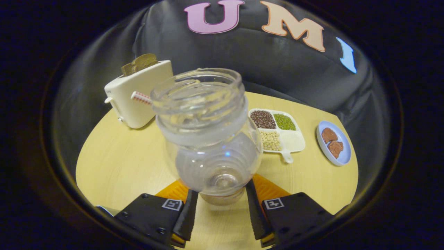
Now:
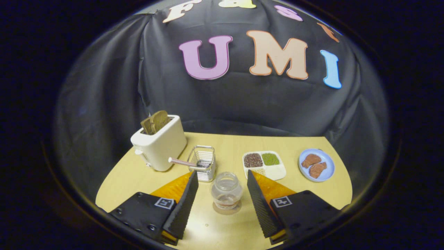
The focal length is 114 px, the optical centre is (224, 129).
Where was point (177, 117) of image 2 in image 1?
[167, 61]
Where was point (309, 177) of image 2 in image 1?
[329, 156]
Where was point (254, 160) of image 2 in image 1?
[264, 120]
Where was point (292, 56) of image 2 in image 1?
[309, 29]
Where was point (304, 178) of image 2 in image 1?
[323, 157]
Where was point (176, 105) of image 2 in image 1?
[171, 58]
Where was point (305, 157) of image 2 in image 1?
[323, 129]
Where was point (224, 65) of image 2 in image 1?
[233, 21]
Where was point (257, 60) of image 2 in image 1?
[271, 21]
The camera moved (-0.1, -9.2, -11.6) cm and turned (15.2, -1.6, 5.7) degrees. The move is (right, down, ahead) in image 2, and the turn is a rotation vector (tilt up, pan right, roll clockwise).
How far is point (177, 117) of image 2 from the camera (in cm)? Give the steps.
Same point in image 1: (167, 61)
Lens distortion: too large to triangulate
Depth by eye ≈ 44.2 cm
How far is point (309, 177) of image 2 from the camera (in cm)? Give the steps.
Same point in image 1: (329, 156)
Lens distortion: too large to triangulate
Depth by eye ≈ 28.2 cm
